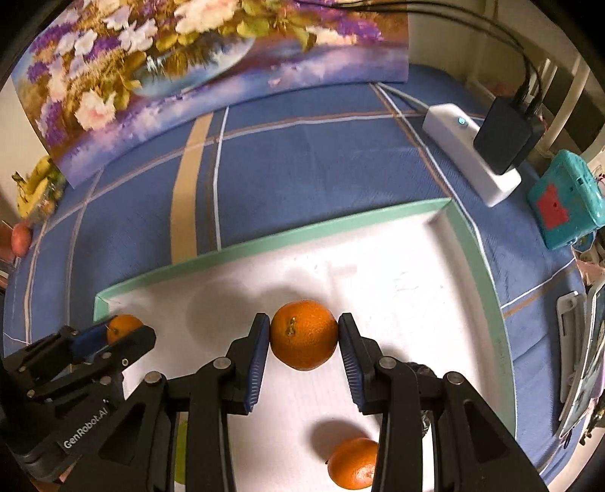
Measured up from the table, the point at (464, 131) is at 2.7 centimeters.
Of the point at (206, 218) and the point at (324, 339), the point at (206, 218) is lower.
